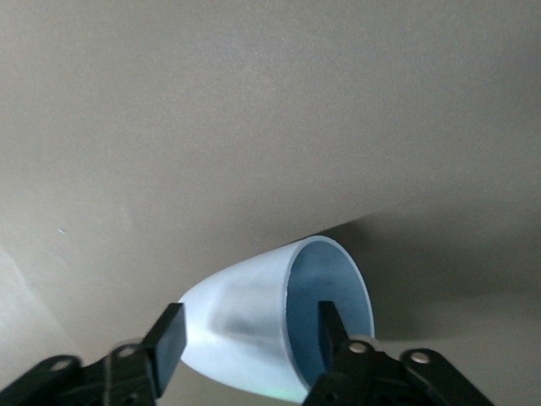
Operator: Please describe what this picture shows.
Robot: The picture shows a pale blue cup lying on its side on a plain grey surface, with two black gripper fingers at the bottom of the view.
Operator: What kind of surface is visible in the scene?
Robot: The surface is plain, smooth and greyish.
Operator: Checking: how far is the cup at (x=270, y=326) from my camera right now (inches)? Return JSON.
Robot: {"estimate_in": 5.3}
Operator: How far is the surface at (x=366, y=240) from me, looking through this camera (inches)? Return JSON.
Robot: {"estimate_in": 7.0}
Operator: Which one is closer up, the surface at (x=385, y=74) or the surface at (x=237, y=88)? Return JSON.
Robot: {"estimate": "surface at (x=385, y=74)"}
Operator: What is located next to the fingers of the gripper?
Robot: A light blue cup is next to the gripper's fingers.
Operator: Is it the surface at (x=398, y=32) or the surface at (x=167, y=59) that's closer to the camera? Return JSON.
Robot: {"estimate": "surface at (x=398, y=32)"}
